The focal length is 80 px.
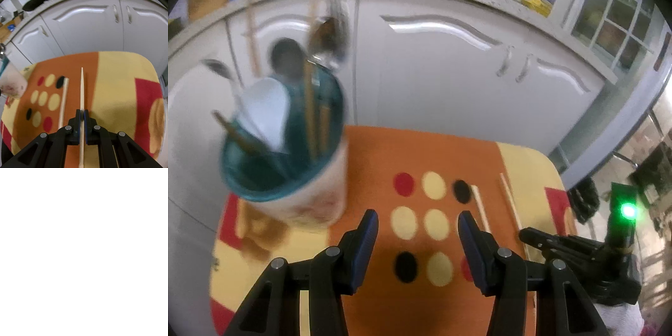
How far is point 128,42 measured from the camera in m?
0.396

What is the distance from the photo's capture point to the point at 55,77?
212 mm

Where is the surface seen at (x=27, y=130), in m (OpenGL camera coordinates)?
(-0.153, -0.120, -0.146)

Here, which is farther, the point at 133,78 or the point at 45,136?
the point at 133,78

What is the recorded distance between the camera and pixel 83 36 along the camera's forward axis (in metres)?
0.439

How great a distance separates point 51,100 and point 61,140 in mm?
133

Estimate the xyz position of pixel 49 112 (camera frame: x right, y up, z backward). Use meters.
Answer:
(-0.076, -0.063, -0.157)

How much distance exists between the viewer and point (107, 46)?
1.540 feet

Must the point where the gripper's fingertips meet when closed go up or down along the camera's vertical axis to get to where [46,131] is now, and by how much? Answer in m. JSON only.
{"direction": "down", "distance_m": 0.051}

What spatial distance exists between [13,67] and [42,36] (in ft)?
1.336

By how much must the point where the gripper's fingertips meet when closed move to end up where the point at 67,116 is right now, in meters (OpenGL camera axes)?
(-0.026, -0.013, -0.018)

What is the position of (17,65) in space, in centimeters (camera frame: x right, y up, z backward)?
(-65.4, 21.1, -58.0)

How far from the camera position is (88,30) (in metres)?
0.394

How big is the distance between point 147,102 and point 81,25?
1.553ft

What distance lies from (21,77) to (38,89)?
0.313ft

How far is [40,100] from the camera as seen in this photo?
18.4 centimetres

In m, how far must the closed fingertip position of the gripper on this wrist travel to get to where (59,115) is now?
0.053

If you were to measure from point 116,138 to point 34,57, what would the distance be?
0.870 m

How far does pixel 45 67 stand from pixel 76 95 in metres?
0.179

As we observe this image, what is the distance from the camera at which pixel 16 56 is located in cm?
54.7

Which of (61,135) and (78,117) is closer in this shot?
(61,135)

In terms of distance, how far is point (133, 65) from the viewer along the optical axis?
164 millimetres

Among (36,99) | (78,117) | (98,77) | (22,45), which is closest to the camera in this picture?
(78,117)

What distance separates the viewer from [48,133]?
0.130 meters

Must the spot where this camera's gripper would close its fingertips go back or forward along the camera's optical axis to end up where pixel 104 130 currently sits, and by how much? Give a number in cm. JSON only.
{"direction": "back", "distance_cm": 5.5}

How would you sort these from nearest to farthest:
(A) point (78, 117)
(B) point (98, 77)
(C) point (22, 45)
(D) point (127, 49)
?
(A) point (78, 117) < (B) point (98, 77) < (D) point (127, 49) < (C) point (22, 45)

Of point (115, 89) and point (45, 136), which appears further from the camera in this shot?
point (115, 89)
